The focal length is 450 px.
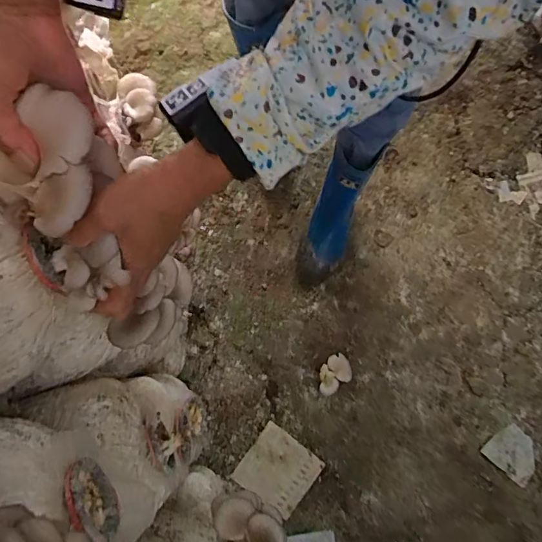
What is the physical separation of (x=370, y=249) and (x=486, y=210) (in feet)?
0.882

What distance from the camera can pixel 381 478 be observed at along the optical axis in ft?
2.773

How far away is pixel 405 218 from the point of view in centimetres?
98.2

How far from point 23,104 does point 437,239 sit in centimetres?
84.1

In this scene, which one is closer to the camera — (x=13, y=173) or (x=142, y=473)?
(x=13, y=173)

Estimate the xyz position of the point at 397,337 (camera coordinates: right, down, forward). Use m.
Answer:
(0.253, 0.133, 0.910)

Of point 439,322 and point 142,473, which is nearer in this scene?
point 142,473

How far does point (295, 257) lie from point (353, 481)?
0.446 m

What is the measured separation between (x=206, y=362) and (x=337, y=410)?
0.268 m

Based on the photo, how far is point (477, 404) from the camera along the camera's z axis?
2.863ft

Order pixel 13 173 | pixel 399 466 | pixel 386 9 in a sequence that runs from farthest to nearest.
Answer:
pixel 399 466, pixel 13 173, pixel 386 9

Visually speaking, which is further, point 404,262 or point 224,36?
point 224,36

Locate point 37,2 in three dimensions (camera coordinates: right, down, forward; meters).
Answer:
(-0.151, -0.174, 0.294)

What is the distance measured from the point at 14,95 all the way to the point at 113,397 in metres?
0.255

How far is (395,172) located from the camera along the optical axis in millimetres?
991

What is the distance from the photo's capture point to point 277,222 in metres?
0.975

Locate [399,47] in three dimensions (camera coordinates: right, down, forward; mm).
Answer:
(71, -122, 249)

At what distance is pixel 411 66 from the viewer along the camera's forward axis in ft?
0.853

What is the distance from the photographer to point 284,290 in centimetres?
93.3

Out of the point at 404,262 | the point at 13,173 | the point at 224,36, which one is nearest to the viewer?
the point at 13,173

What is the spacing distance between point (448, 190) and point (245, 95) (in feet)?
2.746

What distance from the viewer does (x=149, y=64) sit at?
1.030 m

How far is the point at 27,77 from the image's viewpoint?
29.7 centimetres
